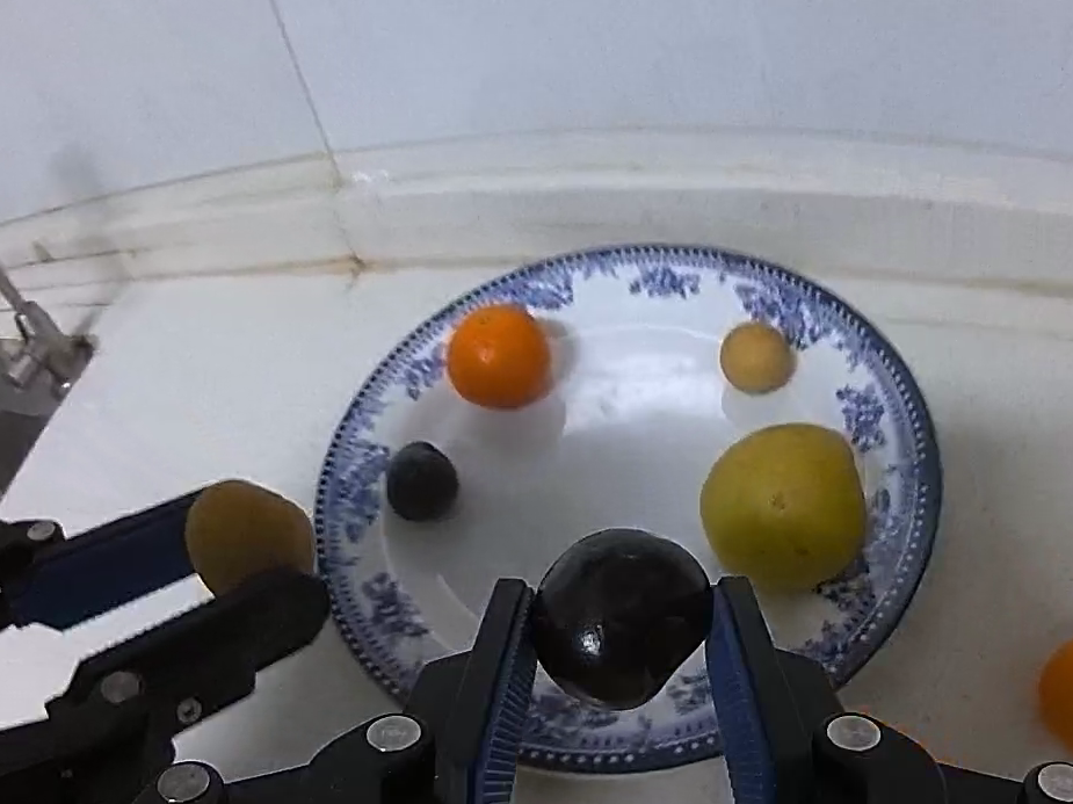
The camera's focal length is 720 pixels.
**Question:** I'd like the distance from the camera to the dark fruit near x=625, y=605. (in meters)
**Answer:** 0.108 meters

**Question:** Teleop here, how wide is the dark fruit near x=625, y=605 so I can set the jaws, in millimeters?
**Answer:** 30 millimeters

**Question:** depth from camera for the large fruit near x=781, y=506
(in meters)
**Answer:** 0.186 meters

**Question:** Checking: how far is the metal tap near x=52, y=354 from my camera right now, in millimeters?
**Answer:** 351 millimeters

